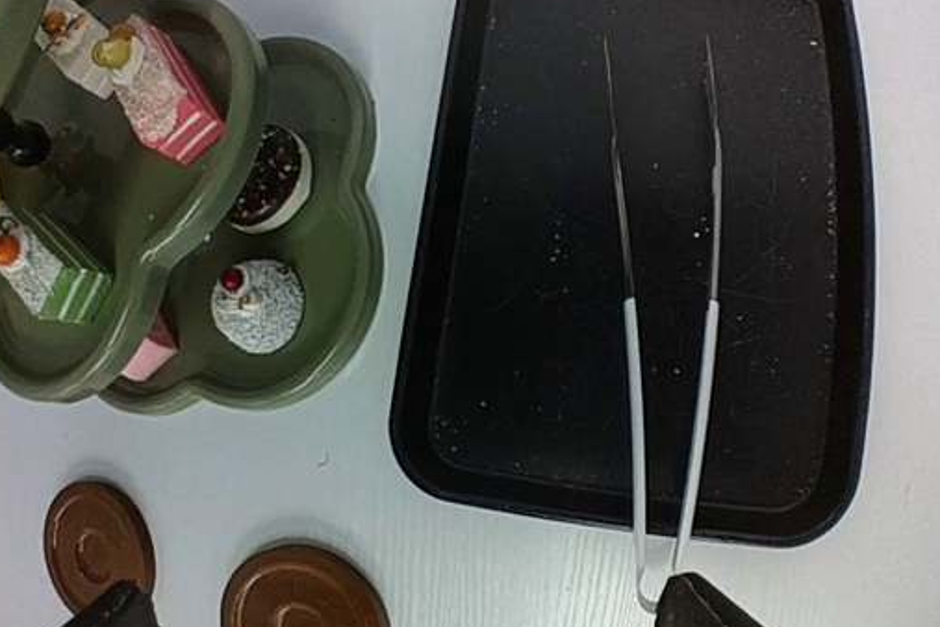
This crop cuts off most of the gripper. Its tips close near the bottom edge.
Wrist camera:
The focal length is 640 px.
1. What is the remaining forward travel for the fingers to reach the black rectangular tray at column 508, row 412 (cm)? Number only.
20.8
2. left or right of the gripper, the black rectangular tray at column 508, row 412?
right
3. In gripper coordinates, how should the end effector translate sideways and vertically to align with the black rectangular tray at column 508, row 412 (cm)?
right 5.4 and down 11.3
